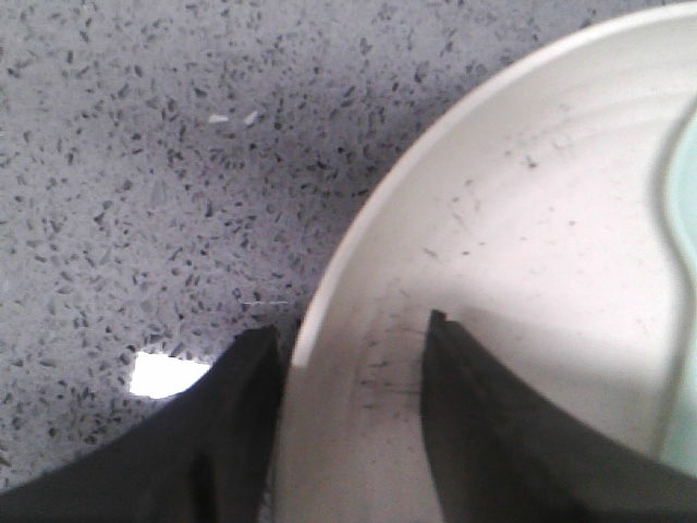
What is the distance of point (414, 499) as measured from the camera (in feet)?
0.406

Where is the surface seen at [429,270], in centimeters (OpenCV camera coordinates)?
(1.9, 0.8, 12.7)

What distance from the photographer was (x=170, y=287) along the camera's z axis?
0.128 metres

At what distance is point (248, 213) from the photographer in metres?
0.130

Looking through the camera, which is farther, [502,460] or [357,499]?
[357,499]

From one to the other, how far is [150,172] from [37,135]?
2.9cm

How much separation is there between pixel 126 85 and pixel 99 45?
1.2cm

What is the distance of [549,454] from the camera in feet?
0.223

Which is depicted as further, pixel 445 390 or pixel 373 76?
pixel 373 76

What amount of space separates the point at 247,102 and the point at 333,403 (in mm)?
75

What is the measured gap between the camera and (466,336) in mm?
110

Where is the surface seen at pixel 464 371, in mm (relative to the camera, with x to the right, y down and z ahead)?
(20, 24, 94)

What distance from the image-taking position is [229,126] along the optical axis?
0.132m

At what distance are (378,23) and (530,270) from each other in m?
0.072

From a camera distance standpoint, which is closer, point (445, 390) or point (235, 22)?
point (445, 390)

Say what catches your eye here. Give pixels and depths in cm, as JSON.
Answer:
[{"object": "worktop", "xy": [143, 163], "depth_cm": 13.1}, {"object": "plate", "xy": [522, 274], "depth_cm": 12.8}]

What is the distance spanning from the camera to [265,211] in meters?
0.130

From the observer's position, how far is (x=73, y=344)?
0.413ft
